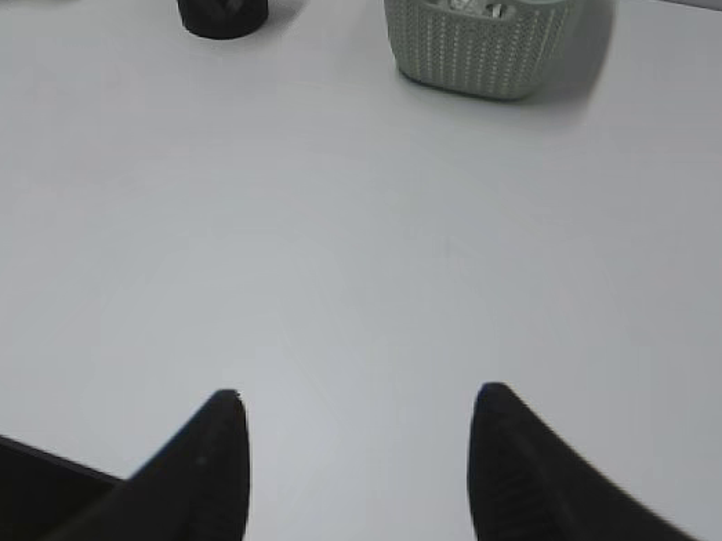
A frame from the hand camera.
Question: Would the woven basket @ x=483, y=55 remain out ahead of the end effector after it moves 11 inches forward?
Options: Yes | No
Answer: Yes

Question: Relative to where the hand is now, is the woven basket left or right?
Options: right | left
Answer: right

Question: In the image, to point at the woven basket, up or down for the end effector?
Options: up | down
Answer: up

